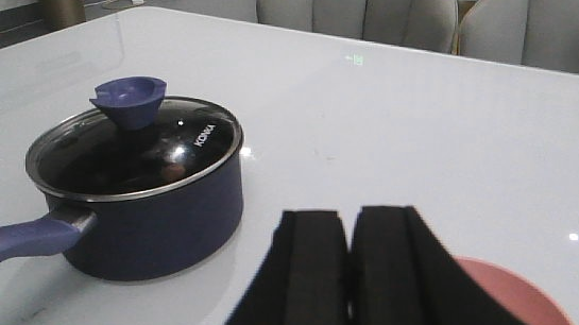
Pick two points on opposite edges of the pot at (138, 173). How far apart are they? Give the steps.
Actual size ~ 16.6 cm
Edges: (110, 278), (147, 78)
Size in the image = sqrt((147 - 110)**2 + (278 - 78)**2) = 203 px
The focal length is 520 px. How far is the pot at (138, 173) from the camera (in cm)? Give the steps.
Distance from the camera = focal length * actual size / size in the image = 520 * 16.6 / 203 = 42.5 cm
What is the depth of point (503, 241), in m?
0.47
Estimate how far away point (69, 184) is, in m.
0.39
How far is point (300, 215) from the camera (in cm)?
10.7
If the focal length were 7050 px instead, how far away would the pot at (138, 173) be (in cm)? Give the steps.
Distance from the camera = focal length * actual size / size in the image = 7050 * 16.6 / 203 = 576.5 cm
